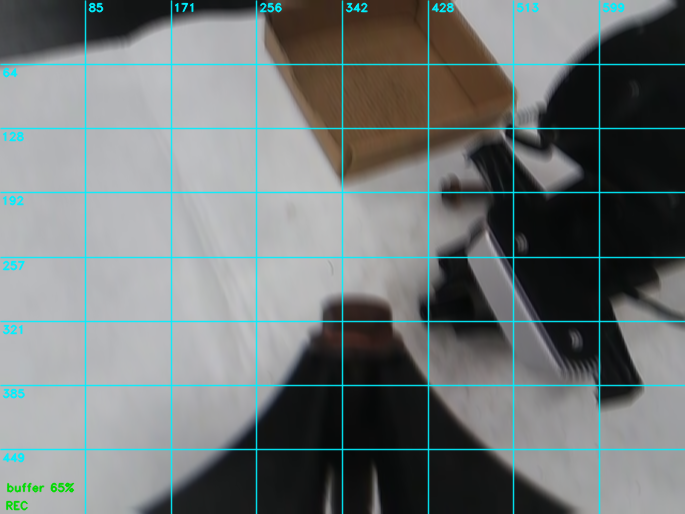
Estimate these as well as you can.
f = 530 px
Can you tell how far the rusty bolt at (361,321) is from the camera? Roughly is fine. approximately 108 mm
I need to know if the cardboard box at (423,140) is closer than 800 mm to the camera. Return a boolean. true
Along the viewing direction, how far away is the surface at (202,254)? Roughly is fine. approximately 356 mm
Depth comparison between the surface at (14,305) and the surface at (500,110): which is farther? the surface at (500,110)
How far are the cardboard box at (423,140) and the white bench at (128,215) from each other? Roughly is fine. approximately 217 mm
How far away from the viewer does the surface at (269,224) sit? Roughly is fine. approximately 375 mm
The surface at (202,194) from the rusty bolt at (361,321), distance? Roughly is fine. approximately 292 mm
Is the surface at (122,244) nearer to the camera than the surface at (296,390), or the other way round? the surface at (296,390)
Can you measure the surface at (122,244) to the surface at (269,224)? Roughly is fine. approximately 97 mm
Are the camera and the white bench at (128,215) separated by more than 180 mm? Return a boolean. true
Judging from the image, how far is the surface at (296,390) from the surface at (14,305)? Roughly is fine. approximately 296 mm
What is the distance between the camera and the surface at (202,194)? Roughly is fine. approximately 377 mm
